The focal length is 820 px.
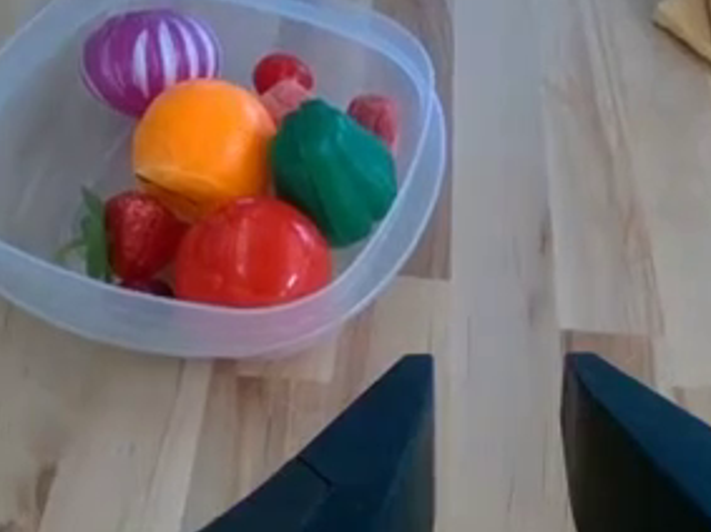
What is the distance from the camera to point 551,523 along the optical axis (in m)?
0.277

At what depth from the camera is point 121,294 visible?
0.275 m

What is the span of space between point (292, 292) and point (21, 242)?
12.0 centimetres

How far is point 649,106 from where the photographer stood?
393 mm

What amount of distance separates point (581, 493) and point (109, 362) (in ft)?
0.781

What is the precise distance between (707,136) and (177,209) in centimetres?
25.3

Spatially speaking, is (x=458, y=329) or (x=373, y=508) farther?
(x=458, y=329)

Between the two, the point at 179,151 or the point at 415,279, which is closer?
the point at 179,151

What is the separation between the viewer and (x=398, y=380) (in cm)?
9.7

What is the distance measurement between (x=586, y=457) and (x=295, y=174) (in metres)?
0.222

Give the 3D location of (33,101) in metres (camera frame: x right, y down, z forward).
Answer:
(-0.140, -0.072, 0.369)

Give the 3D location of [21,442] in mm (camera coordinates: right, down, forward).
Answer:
(-111, 59, 285)

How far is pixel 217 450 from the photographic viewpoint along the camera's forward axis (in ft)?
0.937

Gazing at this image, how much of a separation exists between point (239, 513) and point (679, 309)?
29.9 centimetres

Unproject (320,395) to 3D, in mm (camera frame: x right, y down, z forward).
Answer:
(-12, 47, 299)

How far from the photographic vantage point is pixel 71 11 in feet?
1.317

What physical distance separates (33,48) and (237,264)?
0.591 feet

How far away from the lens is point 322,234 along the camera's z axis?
0.998ft

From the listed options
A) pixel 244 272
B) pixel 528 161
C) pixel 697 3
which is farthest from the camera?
pixel 697 3

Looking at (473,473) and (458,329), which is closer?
(473,473)

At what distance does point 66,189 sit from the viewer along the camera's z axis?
34.3 centimetres

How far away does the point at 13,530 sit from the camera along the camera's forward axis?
10.58 inches

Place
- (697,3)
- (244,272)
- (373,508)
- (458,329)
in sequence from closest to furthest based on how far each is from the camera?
(373,508) → (244,272) → (458,329) → (697,3)
